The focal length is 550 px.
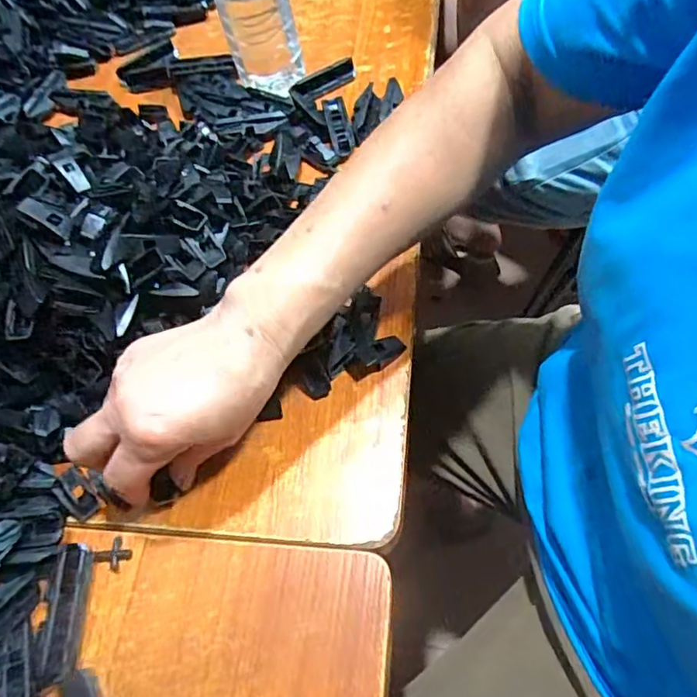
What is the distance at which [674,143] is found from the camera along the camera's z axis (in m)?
0.224

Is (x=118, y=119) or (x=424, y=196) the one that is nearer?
(x=424, y=196)

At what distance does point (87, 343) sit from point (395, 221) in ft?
0.746

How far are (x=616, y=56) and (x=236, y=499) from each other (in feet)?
1.075

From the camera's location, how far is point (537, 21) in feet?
0.920

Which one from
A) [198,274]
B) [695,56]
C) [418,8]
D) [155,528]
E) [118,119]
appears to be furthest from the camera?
[418,8]

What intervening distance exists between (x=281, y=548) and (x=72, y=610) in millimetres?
127

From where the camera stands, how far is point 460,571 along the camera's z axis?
0.864 m

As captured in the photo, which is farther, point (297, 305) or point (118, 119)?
point (118, 119)

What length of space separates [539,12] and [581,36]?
0.036m

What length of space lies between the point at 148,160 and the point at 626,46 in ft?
1.260

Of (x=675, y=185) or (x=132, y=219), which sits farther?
(x=132, y=219)

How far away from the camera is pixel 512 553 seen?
2.865 ft

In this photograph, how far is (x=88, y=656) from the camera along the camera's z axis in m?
0.334

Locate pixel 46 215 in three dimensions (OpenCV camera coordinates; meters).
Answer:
(-0.205, -0.091, 0.389)

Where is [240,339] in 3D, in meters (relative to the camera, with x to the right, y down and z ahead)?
(-0.059, -0.005, 0.312)

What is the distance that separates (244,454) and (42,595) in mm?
145

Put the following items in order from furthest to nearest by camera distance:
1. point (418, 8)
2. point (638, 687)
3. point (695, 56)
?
1. point (418, 8)
2. point (638, 687)
3. point (695, 56)

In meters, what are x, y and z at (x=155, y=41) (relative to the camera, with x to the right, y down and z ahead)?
(-0.227, -0.364, 0.668)

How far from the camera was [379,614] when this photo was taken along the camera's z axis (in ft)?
1.050

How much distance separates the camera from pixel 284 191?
0.504 metres

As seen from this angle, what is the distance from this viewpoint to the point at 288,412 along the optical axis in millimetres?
395

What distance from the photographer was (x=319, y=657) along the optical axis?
0.314 meters
